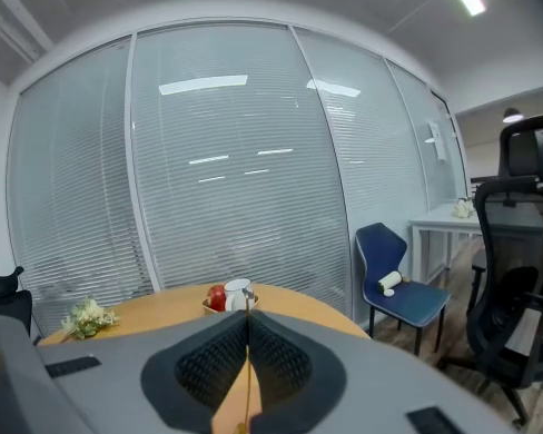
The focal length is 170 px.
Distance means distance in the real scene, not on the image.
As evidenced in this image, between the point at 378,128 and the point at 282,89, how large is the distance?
791 mm

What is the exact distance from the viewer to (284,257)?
86.6 cm

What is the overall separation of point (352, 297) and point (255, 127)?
1.186m

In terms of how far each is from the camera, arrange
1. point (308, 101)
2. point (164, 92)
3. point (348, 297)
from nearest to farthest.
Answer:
point (164, 92)
point (308, 101)
point (348, 297)

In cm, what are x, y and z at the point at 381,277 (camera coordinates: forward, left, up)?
(92.3, -68.1, -35.7)

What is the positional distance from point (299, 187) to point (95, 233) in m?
1.089

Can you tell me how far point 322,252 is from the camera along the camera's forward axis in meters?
0.940

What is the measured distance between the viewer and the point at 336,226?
97.2cm

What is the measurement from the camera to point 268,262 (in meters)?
0.839

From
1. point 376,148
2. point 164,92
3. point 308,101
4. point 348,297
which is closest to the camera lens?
point 164,92

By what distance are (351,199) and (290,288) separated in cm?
63.4

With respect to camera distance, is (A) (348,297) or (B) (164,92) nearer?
(B) (164,92)

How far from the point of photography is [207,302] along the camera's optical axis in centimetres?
44.5

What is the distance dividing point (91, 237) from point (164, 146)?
0.593 m

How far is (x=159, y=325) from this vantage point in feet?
1.262

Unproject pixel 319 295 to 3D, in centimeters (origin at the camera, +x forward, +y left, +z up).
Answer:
(94.0, -29.8, -46.2)

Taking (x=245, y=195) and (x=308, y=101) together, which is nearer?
(x=245, y=195)

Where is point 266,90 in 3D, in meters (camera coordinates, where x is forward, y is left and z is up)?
(0.851, 0.010, 0.723)

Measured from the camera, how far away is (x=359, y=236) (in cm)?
96.2

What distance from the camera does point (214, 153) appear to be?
760 mm

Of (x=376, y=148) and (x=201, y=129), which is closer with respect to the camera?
(x=201, y=129)

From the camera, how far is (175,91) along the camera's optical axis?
0.693 meters

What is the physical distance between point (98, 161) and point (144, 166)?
0.897 feet
